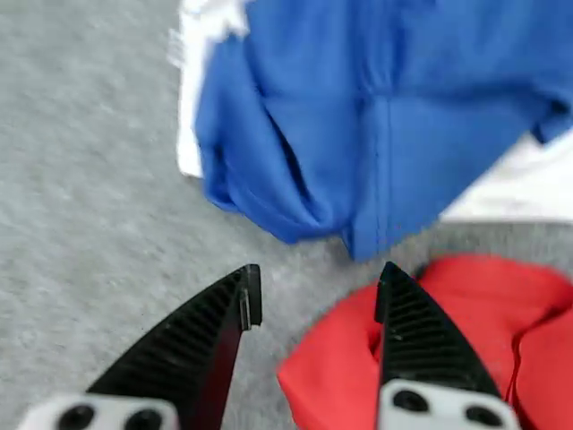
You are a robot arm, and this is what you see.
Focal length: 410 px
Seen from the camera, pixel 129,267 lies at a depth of 21.4 cm.
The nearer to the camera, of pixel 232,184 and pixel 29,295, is pixel 232,184.
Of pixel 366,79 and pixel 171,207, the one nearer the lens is pixel 366,79.
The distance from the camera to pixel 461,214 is 21.7 cm.
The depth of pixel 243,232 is 21.4 cm.
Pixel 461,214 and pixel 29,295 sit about 23.1 cm from each other.
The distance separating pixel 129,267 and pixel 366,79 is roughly 14.9 cm.
